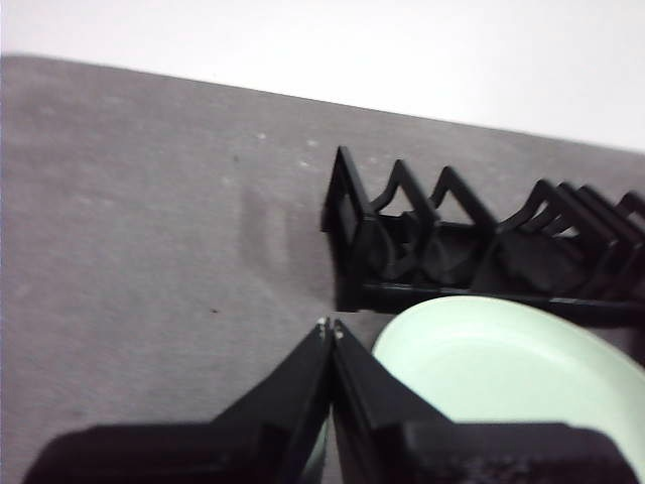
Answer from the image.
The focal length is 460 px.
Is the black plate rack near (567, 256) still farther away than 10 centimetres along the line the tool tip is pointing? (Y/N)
Y
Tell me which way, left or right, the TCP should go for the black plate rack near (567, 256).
right
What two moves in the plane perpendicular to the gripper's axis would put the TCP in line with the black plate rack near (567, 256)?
19.8 centimetres right; 7.5 centimetres down
